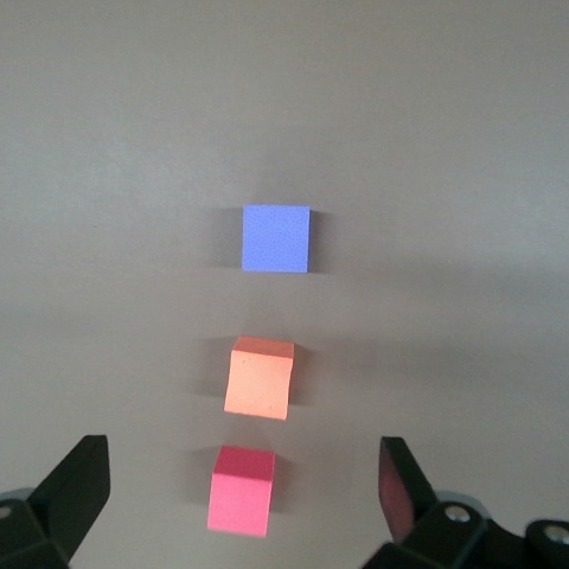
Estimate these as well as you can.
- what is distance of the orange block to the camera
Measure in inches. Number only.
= 17.2
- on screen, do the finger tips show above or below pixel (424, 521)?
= Above
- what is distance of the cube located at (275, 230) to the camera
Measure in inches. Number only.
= 16.5
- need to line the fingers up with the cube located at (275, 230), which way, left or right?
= right
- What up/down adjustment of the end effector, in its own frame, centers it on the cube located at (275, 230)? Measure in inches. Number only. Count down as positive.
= -3.7
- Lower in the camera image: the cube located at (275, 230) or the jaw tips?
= The jaw tips
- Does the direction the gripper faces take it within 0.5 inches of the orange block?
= No
